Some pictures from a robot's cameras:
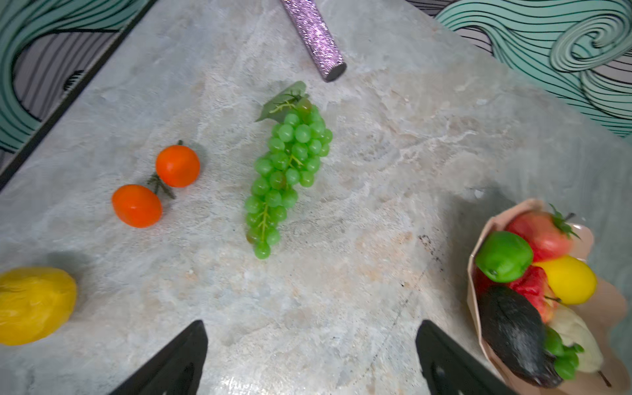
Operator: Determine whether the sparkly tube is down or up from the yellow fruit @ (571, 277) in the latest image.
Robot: up
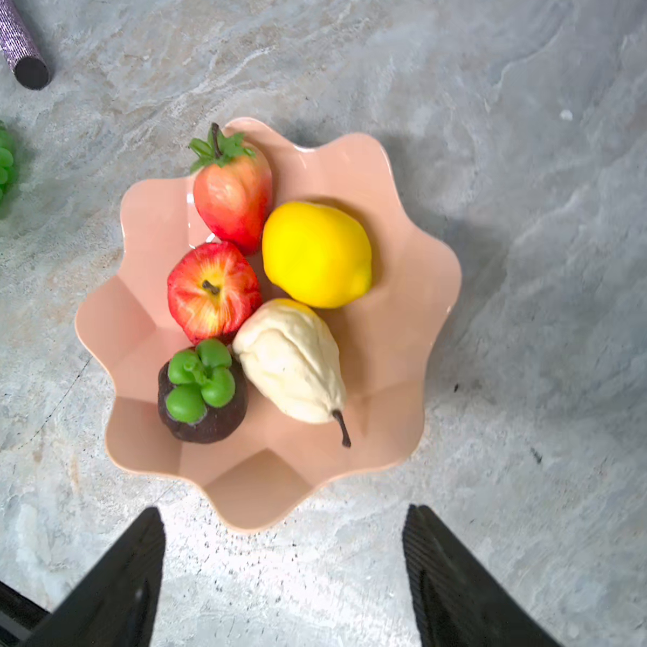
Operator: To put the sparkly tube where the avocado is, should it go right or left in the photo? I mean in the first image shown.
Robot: right
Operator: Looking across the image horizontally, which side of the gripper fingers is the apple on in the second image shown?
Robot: left
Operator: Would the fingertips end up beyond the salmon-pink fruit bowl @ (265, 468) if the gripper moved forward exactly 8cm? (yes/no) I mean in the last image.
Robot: no
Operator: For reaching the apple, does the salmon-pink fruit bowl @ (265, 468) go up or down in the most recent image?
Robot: up
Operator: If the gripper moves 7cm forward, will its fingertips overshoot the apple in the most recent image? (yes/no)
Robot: no
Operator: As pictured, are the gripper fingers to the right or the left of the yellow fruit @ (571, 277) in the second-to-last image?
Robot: left
